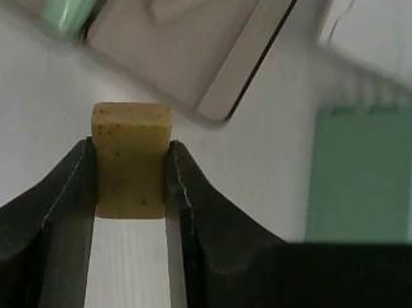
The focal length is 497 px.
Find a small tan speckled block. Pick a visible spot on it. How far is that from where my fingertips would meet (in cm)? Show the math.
Where the fingertips would meet: pixel (132, 153), depth ≈ 14.9 cm
Small tan speckled block: pixel (131, 148), depth ≈ 13.8 cm
Ahead = object depth - fingertip depth = 13.8 - 14.9 = -1.1 cm
Right of the fingertips ≈ 0.0 cm
Down from the fingertips ≈ -0.3 cm
Distance = √(ahead² + right² + down²) = √((-1.1)² + 0.0² + (-0.3)²) = 1.1 cm
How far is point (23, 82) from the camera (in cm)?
27.6
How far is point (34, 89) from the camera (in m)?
0.277
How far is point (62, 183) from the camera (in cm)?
10.6
